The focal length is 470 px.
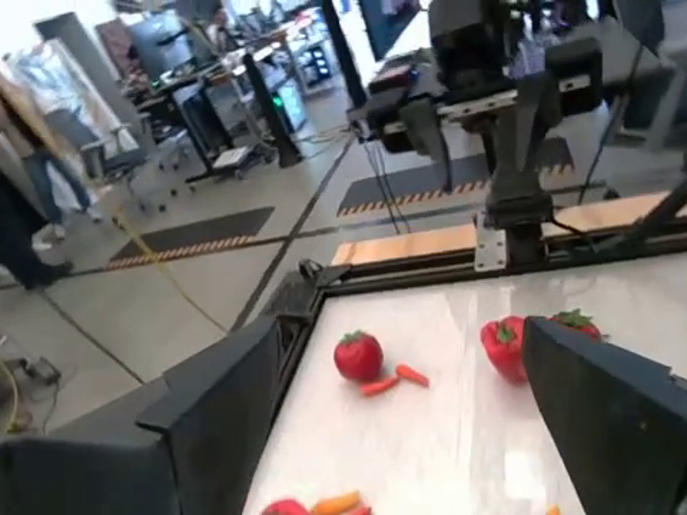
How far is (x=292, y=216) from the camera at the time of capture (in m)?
3.456

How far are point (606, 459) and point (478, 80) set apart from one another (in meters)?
0.348

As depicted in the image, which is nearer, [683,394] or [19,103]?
[683,394]

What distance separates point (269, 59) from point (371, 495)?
5043 mm

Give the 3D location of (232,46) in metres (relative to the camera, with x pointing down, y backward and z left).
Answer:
(-2.052, -4.565, 1.074)

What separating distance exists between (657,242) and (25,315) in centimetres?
444.9

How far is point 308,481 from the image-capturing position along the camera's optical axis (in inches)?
22.31

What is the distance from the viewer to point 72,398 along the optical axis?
257.1cm

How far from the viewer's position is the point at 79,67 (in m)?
4.678

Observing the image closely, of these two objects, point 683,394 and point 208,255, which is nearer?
point 683,394

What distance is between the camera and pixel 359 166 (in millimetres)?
3700

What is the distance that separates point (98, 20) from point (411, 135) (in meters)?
5.347

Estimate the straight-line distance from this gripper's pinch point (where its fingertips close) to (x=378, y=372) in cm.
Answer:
55.2

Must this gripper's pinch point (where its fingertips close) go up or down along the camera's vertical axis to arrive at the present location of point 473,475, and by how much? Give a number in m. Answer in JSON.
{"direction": "down", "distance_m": 0.217}

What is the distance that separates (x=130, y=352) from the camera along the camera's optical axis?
2755 millimetres

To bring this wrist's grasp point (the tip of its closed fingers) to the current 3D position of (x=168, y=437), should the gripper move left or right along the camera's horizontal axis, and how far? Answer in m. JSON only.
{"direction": "left", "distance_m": 0.037}

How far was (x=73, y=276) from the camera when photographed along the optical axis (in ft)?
13.761

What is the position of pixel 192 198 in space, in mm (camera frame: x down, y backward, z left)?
(-596, -4744, 1514)

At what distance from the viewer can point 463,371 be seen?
2.006 feet

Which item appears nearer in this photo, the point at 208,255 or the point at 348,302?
the point at 348,302

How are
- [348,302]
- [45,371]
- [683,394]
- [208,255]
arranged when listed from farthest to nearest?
[208,255]
[45,371]
[348,302]
[683,394]

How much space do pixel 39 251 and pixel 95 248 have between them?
1.530 feet

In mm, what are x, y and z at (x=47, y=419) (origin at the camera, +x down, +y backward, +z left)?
(855, -2484, 1552)

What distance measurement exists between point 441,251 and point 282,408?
1.273 feet

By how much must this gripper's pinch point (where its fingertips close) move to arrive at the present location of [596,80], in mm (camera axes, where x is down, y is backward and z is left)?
(-157, -241, -181)

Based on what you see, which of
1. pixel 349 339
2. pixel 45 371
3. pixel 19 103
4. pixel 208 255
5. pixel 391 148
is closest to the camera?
pixel 391 148

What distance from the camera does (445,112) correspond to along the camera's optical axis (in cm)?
38.1
